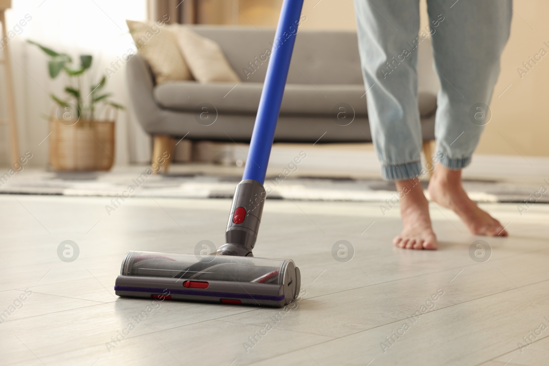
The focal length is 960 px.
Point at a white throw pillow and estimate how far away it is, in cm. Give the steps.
Location: (203, 57)
Endpoints: (170, 25), (237, 82)
Apparent size = sqrt((237 - 170)^2 + (82 - 25)^2) = 88 px
Real size ≈ 40.5 cm
Distance from the camera = focal length * real size / apparent size = 960 * 40.5 / 88 = 441.8 cm
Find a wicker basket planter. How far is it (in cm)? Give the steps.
Location: (82, 145)
Endpoints: (49, 146), (114, 144)
Apparent size = sqrt((114 - 49)^2 + (146 - 144)^2) = 65 px
Real size ≈ 30.4 cm
Distance from the camera = focal length * real size / apparent size = 960 * 30.4 / 65 = 449.0 cm
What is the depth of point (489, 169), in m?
5.040
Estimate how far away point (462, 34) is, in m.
2.343
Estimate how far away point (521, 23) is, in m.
4.860
